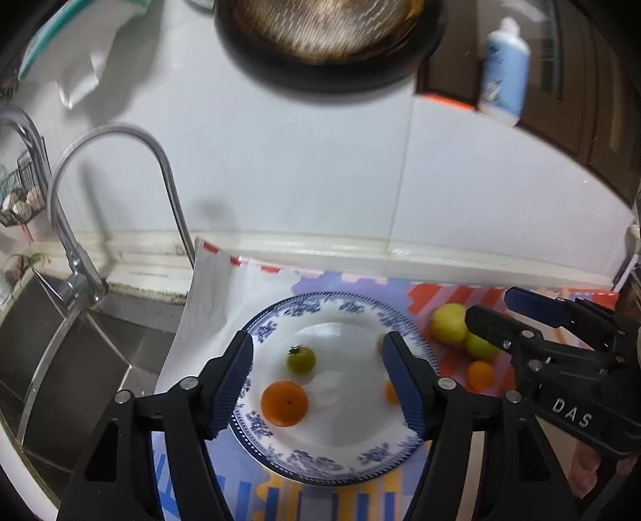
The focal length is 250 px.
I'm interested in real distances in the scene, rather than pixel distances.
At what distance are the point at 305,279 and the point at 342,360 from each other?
0.392 feet

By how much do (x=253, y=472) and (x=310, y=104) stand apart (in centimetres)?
35.2

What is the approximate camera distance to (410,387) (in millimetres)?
79

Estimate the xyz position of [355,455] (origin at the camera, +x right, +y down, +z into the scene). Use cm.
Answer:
(3.3, 15.7, 16.7)

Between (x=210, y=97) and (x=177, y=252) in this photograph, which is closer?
(x=210, y=97)

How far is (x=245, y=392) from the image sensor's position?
20.9cm

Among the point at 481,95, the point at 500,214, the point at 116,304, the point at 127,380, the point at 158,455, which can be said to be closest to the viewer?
the point at 158,455

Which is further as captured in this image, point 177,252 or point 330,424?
point 177,252

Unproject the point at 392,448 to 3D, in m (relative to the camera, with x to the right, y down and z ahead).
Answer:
(0.065, 0.153, 0.168)

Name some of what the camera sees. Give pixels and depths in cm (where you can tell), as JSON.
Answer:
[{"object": "sink", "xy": [60, 345]}, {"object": "dark round pan", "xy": [325, 40]}, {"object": "curved steel faucet", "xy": [165, 165], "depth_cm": 16.8}, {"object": "blue-and-white bottle", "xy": [503, 72]}]

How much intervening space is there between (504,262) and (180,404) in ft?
1.393

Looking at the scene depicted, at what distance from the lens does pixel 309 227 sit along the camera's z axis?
0.314 meters

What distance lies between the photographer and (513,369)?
0.731 ft

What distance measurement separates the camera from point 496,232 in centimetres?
28.2

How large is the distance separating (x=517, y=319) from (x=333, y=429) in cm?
31.7

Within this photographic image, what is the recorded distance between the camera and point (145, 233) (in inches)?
13.21

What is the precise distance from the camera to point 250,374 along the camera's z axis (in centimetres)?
22.6

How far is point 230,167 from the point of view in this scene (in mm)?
264
